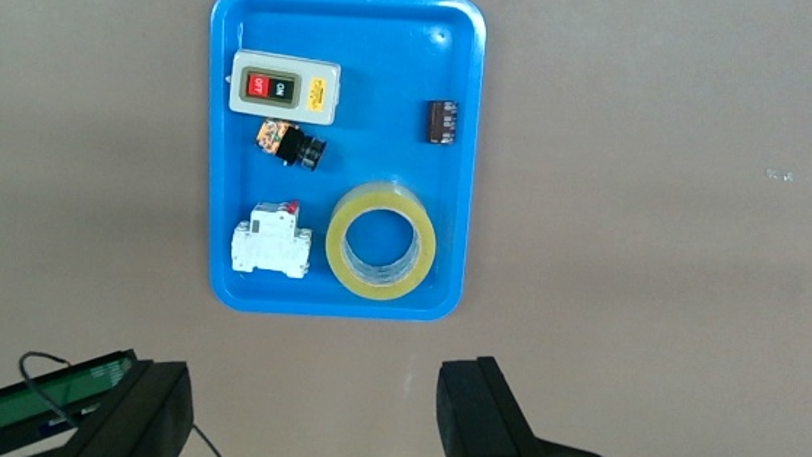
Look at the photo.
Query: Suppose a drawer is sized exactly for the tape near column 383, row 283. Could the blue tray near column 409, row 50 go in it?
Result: no
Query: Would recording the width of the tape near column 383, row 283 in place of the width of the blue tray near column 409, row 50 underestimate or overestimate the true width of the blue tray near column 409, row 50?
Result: underestimate
